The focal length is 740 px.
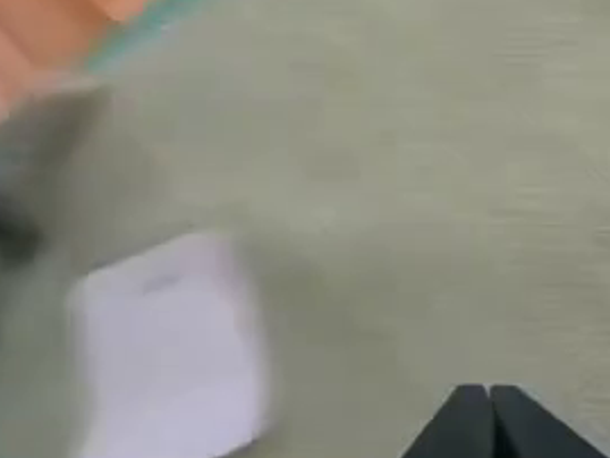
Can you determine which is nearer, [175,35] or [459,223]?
[459,223]

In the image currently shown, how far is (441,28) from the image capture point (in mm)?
205

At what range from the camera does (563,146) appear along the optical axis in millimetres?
178

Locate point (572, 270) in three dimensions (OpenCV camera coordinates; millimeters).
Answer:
(62, 9, 163)

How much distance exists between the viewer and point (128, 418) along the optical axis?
0.570 ft

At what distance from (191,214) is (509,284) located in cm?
8.2

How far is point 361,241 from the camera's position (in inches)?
7.07

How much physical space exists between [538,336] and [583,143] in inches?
2.02

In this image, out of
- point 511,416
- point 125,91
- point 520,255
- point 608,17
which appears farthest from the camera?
point 125,91

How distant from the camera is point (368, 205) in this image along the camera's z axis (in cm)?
18.4

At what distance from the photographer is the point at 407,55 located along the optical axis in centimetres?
20.4

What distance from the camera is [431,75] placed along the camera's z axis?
199mm

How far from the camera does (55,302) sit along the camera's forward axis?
7.59 inches

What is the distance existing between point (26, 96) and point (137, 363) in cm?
9.9

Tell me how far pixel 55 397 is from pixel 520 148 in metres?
0.127

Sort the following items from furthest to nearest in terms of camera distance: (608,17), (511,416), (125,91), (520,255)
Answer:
(125,91), (608,17), (520,255), (511,416)

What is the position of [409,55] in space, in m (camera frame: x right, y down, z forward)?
(0.029, -0.047, 0.204)

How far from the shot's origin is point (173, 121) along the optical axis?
0.698 feet

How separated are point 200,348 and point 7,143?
0.292ft

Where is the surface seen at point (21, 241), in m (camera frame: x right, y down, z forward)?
(-0.071, 0.004, 0.202)

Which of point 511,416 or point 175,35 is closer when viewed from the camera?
point 511,416

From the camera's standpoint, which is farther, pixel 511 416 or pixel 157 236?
pixel 157 236

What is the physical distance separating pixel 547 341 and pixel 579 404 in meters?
0.016
